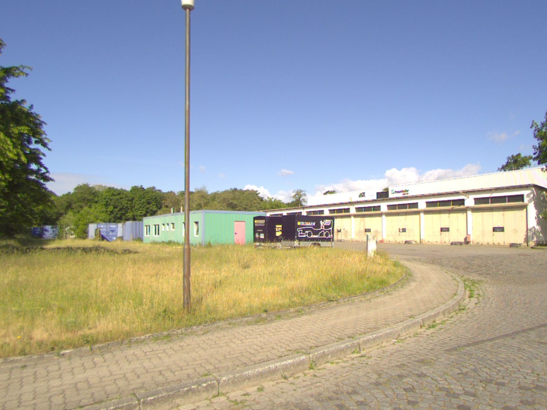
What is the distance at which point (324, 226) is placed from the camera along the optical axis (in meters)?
25.5

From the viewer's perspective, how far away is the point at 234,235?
32250mm

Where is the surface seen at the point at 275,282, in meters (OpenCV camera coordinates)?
(0.04, 1.65, 8.62)

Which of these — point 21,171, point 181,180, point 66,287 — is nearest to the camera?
point 181,180

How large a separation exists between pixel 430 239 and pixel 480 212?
6768 mm

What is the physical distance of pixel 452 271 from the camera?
14.5 metres

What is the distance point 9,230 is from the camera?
144 ft

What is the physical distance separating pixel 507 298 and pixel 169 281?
747 centimetres

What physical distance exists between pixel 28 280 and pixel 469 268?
14698 mm

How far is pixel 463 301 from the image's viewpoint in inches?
339

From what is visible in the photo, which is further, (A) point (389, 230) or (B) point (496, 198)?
(A) point (389, 230)

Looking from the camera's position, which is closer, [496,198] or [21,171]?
[21,171]

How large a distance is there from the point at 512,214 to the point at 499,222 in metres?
1.47

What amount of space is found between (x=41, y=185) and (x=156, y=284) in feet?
34.2

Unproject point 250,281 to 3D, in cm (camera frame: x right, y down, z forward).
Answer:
(-50, 162, 854)

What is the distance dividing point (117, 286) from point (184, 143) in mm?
3771

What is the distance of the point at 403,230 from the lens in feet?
162

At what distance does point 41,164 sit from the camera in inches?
706

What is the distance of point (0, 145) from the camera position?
42.1 ft

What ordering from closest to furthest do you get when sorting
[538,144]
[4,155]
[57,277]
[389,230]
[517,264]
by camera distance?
[57,277] → [4,155] → [517,264] → [538,144] → [389,230]

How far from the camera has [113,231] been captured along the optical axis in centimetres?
5131

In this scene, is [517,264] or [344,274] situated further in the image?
[517,264]

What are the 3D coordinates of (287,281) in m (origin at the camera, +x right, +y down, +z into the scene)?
(0.29, 1.50, 7.88)
